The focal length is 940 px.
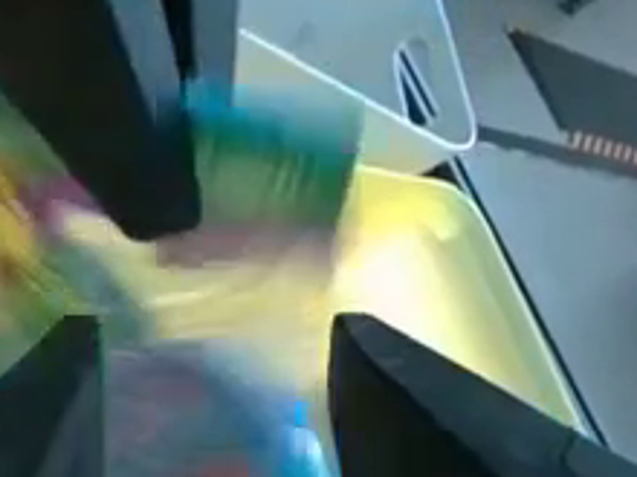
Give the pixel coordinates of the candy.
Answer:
(201, 466)

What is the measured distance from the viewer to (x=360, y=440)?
98mm

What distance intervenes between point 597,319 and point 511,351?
7.229 feet

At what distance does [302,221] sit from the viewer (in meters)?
0.128

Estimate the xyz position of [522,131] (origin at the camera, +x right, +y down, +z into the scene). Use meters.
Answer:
(0.561, -0.307, 2.820)

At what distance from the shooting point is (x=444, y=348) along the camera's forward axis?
1.351 ft

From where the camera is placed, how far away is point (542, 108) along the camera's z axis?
118.49 inches

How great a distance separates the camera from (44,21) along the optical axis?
11.1cm

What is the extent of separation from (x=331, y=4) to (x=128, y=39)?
387mm

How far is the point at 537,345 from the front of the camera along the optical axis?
1.270 feet

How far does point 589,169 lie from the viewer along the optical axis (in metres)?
2.992

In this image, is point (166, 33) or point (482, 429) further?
point (166, 33)

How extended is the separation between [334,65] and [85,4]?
1.264 feet

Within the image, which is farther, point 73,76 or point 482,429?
point 73,76

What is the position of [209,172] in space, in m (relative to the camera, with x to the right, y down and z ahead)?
(-0.014, -0.009, 0.122)

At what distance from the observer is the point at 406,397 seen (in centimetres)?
8.8

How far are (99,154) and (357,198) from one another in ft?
0.880
